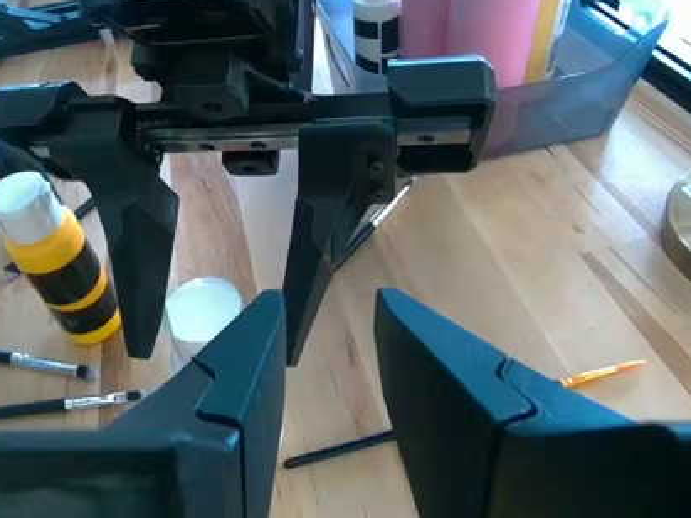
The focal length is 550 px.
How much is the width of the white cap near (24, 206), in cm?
2.6 cm
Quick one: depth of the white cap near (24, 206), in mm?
231 mm
